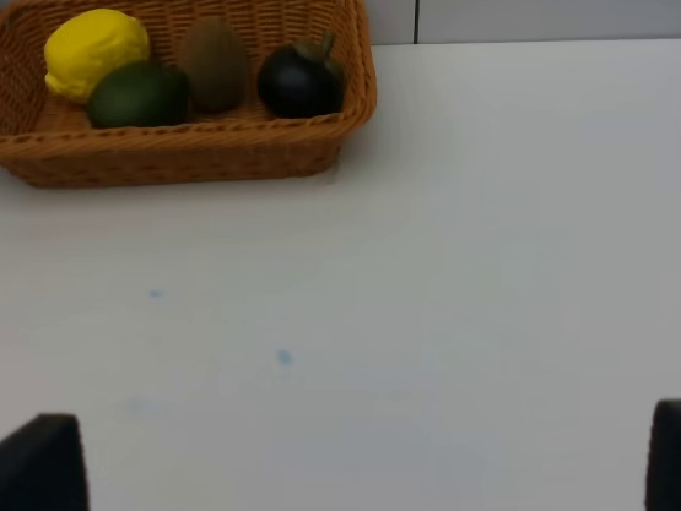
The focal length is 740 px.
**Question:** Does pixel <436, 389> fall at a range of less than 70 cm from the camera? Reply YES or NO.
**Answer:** YES

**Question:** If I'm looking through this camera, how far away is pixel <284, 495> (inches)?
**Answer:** 15.6 in

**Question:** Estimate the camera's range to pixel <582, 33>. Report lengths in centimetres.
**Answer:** 69.3 cm

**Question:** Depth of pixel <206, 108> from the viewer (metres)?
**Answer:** 0.593 m

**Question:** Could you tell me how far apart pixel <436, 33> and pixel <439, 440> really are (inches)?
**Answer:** 16.3 in

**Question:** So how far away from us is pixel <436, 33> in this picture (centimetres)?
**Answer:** 68.9 cm

